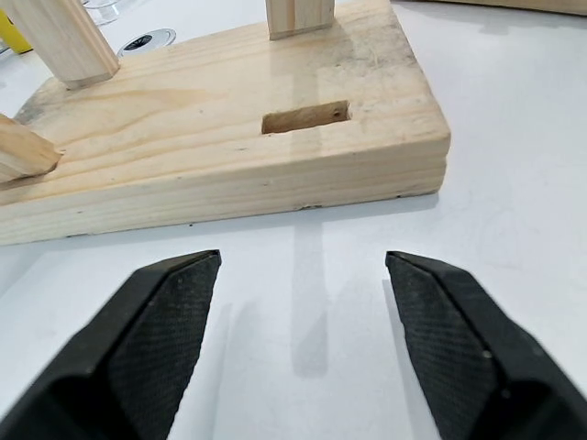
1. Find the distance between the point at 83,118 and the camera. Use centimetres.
Roughly 16.1 centimetres from the viewpoint.
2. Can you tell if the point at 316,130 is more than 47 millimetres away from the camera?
Yes.
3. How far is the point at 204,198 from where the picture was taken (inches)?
Maybe 5.0 inches.
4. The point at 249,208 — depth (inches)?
Roughly 5.2 inches from the viewpoint.
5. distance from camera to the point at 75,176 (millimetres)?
I'd say 131 millimetres.
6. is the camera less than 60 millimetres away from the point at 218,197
No.
